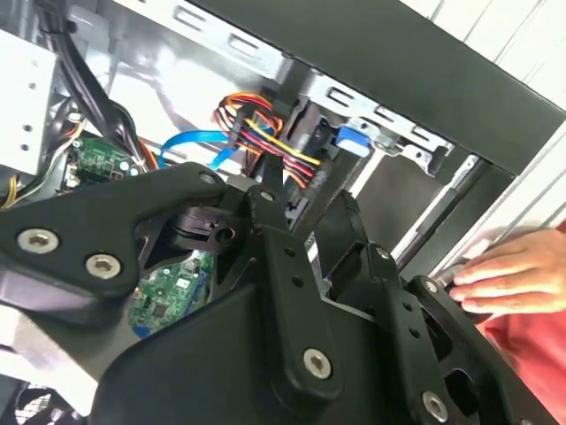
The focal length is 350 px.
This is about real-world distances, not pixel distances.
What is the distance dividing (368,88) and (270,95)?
175 millimetres

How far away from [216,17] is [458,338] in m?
0.138

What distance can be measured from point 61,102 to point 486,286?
1.479ft

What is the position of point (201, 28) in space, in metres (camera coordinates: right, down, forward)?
(-0.031, -0.071, 0.136)

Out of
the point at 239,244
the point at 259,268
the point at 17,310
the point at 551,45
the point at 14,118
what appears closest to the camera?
the point at 17,310

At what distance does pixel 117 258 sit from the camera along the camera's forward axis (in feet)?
0.222

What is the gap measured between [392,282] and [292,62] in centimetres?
9.7

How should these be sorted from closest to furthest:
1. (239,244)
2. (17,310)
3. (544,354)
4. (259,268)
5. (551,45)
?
(17,310) < (259,268) < (239,244) < (551,45) < (544,354)

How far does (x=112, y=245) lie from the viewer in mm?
69

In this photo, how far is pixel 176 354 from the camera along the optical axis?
0.197 ft

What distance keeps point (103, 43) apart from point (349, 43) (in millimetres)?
178

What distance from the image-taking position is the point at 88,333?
0.064 meters

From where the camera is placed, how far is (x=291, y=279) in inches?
3.16

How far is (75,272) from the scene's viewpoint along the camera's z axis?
6.1 centimetres

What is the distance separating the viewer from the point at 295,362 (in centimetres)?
6.0

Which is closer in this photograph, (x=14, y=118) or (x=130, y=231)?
(x=130, y=231)

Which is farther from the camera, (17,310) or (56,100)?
(56,100)

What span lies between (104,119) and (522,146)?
0.223 meters

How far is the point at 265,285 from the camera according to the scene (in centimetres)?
8.0

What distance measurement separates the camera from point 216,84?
30.9 centimetres

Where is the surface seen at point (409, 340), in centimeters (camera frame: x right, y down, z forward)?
(2.9, 3.0, 8.0)

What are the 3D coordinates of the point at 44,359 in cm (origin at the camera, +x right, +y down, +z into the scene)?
(-4.4, 2.7, 6.4)

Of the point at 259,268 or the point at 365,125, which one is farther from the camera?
the point at 365,125
